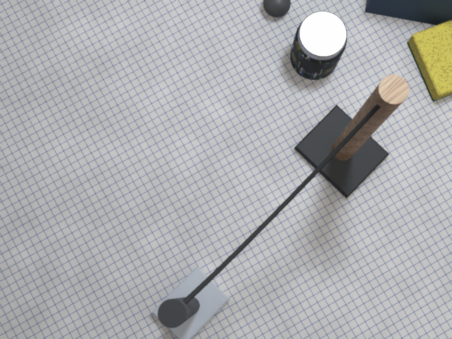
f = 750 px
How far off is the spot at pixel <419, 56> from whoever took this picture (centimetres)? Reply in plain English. Looking through the camera, the spot at pixel <419, 56> is about 104.8 cm away.
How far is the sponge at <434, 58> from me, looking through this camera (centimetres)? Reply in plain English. The depth of the sponge at <434, 58> is 104.1 cm.
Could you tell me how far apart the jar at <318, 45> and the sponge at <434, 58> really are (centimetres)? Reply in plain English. The real-world distance between the jar at <318, 45> and the sponge at <434, 58> is approximately 18.4 cm.
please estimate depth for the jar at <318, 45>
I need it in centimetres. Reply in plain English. From where the picture was taken, the jar at <318, 45> is about 97.2 cm away.
